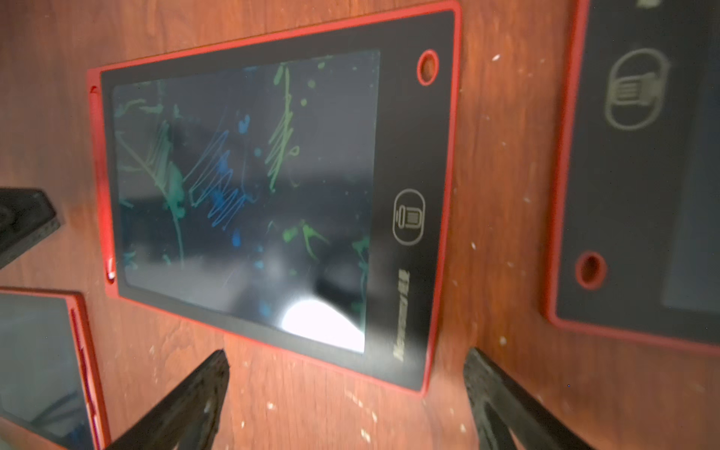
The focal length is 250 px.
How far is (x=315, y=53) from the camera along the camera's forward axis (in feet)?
0.352

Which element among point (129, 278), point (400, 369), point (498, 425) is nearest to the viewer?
point (498, 425)

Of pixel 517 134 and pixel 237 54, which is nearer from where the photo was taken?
pixel 517 134

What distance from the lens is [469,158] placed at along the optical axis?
0.302 feet

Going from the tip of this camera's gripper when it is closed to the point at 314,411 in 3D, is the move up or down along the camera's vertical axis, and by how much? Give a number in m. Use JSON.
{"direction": "down", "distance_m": 0.040}

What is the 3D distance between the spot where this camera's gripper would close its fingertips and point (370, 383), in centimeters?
3.0

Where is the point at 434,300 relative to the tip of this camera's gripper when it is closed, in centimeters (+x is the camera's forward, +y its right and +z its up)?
(0.5, 3.3, 2.2)

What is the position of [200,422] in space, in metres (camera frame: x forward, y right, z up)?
(0.074, -0.044, -0.055)

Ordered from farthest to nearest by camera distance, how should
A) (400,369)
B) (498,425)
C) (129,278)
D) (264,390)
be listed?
(129,278)
(264,390)
(400,369)
(498,425)

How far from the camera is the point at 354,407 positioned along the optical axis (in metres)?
0.121

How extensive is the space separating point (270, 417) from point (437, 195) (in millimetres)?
143

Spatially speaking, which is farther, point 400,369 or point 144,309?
point 144,309

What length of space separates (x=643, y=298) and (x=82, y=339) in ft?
1.088

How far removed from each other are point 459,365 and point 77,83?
269 mm

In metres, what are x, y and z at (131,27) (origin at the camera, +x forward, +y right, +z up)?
(0.142, -0.124, 0.103)

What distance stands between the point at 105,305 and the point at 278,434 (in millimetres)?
156

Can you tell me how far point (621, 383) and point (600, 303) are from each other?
27 millimetres

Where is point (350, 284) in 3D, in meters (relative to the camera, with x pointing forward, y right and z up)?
(0.113, 0.000, -0.026)

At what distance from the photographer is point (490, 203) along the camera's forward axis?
0.299 feet

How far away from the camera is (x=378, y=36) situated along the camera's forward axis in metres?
0.097

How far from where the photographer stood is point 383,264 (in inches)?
4.20

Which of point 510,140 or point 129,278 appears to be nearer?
point 510,140

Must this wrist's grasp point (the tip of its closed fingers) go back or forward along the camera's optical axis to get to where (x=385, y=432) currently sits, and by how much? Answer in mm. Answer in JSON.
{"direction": "forward", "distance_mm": 22}

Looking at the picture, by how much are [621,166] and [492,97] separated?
4.3 centimetres

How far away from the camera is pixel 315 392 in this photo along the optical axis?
0.128m

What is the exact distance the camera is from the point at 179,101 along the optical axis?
136mm

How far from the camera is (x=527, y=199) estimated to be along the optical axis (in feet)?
0.286
